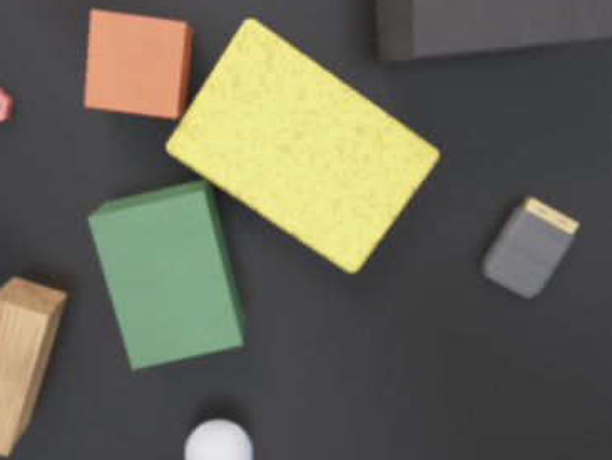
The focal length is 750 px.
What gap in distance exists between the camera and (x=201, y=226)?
1.171 feet

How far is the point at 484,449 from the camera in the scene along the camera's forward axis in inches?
17.37

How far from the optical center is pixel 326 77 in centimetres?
35.9

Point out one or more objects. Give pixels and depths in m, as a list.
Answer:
- ball (218, 454): 0.392 m
- cube (137, 64): 0.343 m
- block (169, 273): 0.360 m
- sponge (301, 148): 0.364 m

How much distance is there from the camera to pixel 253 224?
0.405 m

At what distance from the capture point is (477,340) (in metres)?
0.427

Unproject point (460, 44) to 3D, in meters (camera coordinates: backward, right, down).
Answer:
(-0.310, 0.062, -0.074)

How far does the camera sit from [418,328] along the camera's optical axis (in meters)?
0.423

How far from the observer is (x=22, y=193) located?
0.392 meters

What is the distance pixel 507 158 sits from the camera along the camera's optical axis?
0.408m
